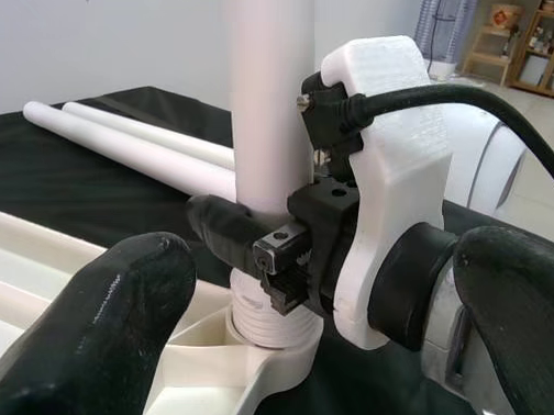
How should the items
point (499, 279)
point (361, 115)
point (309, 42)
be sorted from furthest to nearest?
point (309, 42)
point (361, 115)
point (499, 279)

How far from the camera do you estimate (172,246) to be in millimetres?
90

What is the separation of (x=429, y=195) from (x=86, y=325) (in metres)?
0.146

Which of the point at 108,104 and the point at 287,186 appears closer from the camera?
the point at 287,186

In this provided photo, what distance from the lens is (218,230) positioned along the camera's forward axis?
0.222 meters

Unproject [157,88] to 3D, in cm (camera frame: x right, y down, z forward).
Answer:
(-18.4, -18.4, 69.6)

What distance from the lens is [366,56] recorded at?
0.163 metres

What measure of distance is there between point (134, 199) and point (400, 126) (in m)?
0.301

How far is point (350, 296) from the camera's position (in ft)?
0.566

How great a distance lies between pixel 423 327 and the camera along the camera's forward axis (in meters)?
0.163

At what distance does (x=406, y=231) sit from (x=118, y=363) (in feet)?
0.436

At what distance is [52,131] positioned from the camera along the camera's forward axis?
51.9 centimetres

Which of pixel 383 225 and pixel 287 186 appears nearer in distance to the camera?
pixel 383 225

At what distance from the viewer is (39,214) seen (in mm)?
367

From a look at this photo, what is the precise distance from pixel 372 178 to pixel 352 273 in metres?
0.038

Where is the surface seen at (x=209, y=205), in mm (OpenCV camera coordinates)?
(-35, -1, 235)

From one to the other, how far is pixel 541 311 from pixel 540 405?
0.015 m

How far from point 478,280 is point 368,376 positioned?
0.184 m

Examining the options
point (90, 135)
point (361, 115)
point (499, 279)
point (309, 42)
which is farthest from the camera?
point (90, 135)

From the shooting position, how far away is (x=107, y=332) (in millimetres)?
64

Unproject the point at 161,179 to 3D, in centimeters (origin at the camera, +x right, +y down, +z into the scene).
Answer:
(-10.7, -2.6, 41.4)

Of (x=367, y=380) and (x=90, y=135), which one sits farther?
(x=90, y=135)

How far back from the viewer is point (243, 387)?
0.779 feet
